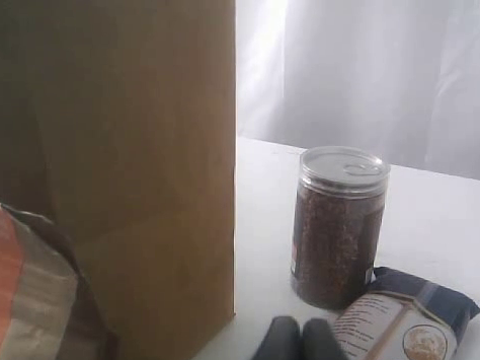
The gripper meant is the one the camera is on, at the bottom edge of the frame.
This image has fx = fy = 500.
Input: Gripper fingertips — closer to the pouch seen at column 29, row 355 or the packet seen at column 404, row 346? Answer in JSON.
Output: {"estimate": "pouch"}
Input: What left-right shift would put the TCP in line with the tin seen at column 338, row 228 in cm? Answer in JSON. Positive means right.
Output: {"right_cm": 3}
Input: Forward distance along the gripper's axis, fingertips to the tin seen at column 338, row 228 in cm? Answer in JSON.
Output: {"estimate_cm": 27}
